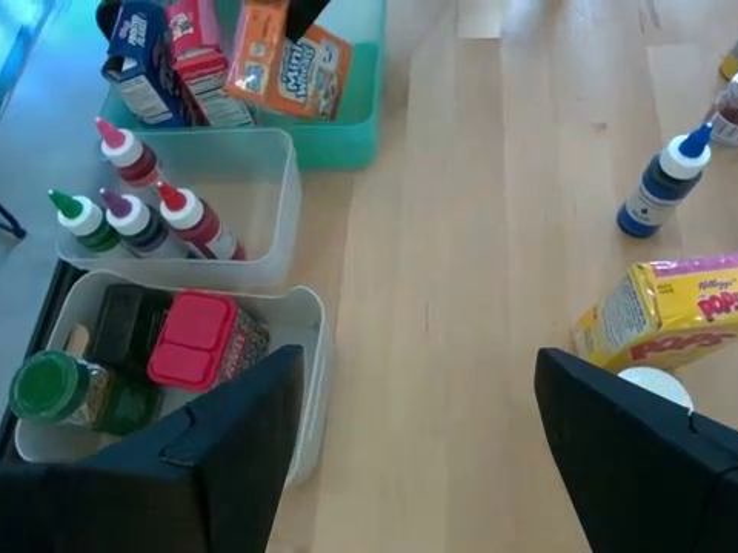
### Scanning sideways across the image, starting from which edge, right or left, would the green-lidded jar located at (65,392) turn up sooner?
left

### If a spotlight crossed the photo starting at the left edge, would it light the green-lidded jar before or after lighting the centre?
before

